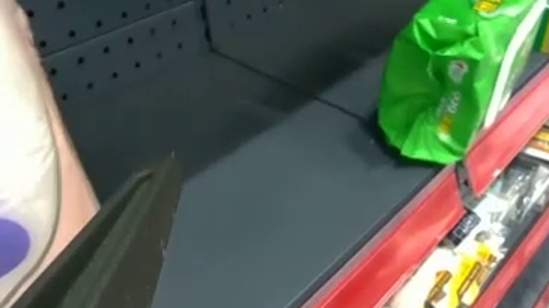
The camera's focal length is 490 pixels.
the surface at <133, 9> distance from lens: 0.48 metres
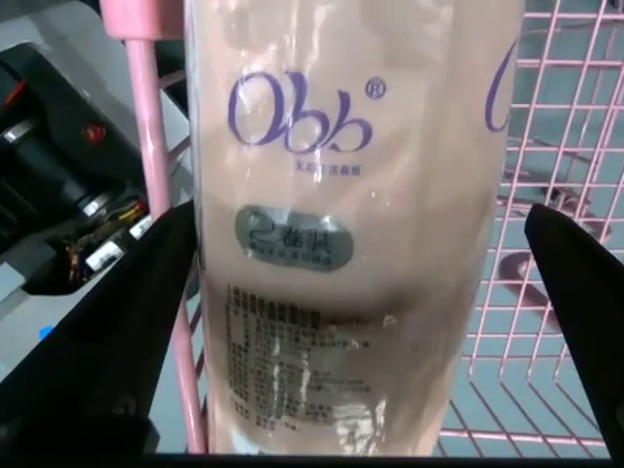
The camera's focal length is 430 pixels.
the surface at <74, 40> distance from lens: 0.56 metres
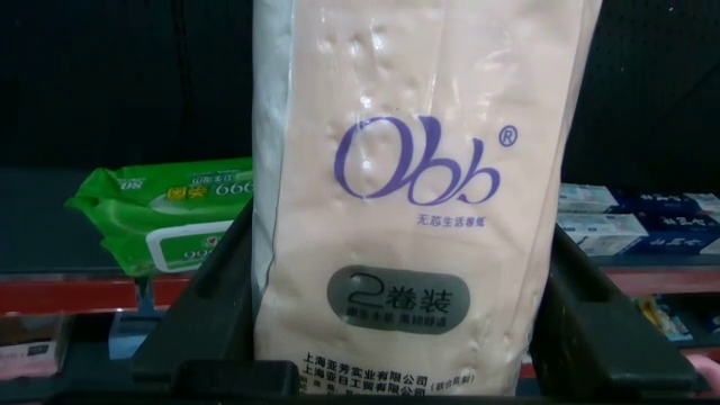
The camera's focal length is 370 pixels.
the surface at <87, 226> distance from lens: 0.40 metres
